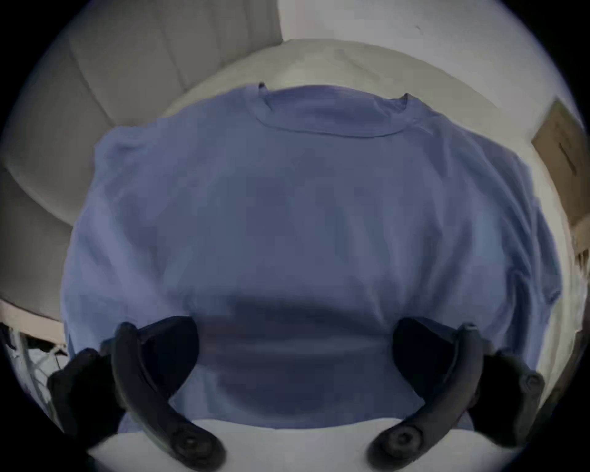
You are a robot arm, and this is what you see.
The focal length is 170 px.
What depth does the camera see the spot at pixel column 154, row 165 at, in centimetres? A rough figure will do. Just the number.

12

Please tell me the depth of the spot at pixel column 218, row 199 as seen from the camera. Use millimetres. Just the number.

105

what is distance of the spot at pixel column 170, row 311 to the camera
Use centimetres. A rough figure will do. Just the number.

9

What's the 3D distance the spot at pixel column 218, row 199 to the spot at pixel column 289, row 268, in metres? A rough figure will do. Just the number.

0.06

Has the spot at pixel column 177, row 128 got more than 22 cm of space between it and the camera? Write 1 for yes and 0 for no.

0

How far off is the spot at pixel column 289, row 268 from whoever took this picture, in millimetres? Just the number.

96

